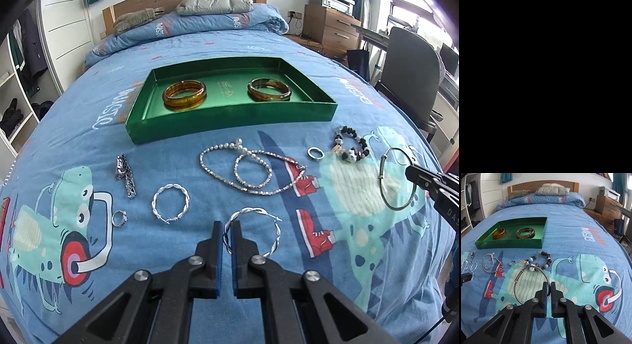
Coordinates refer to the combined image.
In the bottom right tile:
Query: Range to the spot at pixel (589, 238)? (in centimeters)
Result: About 29.3 centimeters
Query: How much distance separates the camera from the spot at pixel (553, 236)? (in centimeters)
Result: About 29.5 centimeters
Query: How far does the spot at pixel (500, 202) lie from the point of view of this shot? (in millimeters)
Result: About 1096 millimeters
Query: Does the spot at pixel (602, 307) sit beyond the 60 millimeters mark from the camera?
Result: Yes
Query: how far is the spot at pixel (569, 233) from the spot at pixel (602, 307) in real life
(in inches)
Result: About 11.4 inches
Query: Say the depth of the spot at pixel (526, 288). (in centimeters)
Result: About 16.4 centimeters
